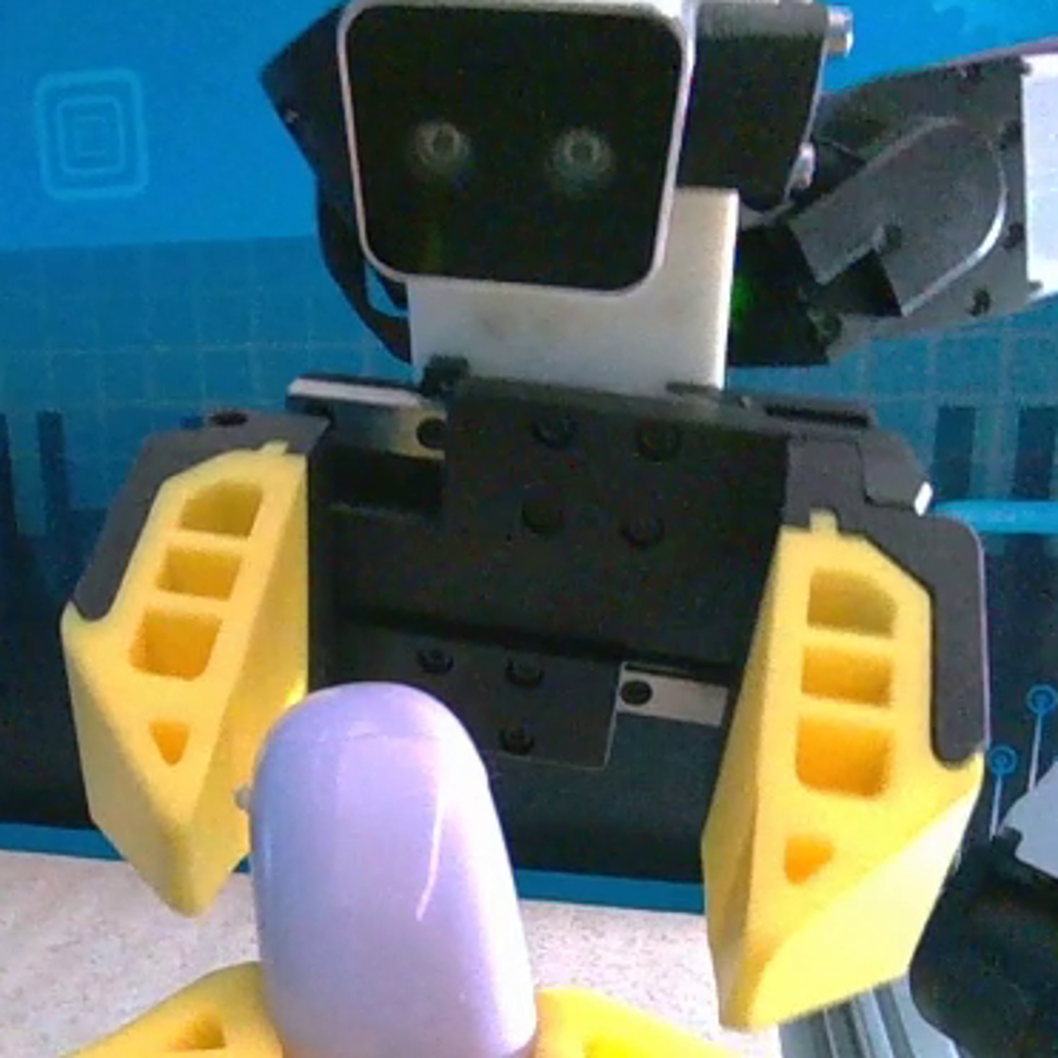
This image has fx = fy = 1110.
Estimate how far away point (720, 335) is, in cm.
16.8
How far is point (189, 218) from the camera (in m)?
0.709
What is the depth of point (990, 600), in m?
0.656
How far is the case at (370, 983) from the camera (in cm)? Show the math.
Physical span: about 1.9 cm
Endpoints: (270, 1001), (528, 956)
Span in the image = sqrt((528 - 270)^2 + (1001 - 956)^2) = 262 px
Depth = focal length * physical span / span in the image = 1110 * 1.9 / 262 = 8.0 cm
